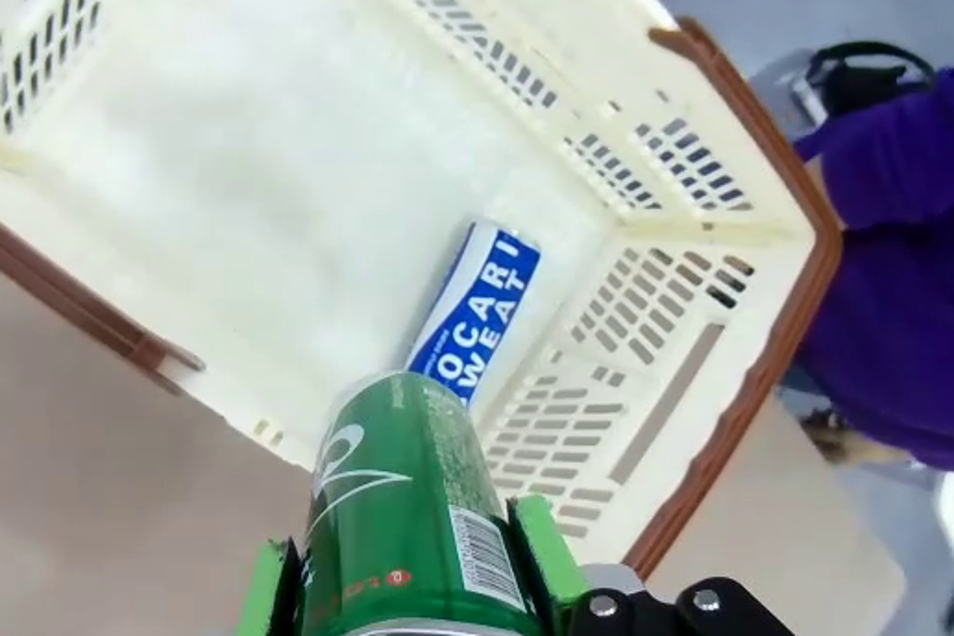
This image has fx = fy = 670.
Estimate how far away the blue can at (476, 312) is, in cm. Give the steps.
True span: about 5.2 cm
Edge pixels: (440, 295), (510, 329)
Apparent span = sqrt((510 - 440)^2 + (329 - 295)^2) = 78 px
Distance from the camera = focal length * true span / apparent span = 670 * 5.2 / 78 = 44.7 cm
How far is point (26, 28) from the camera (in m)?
0.237
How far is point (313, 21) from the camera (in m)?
0.387
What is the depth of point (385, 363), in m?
0.449
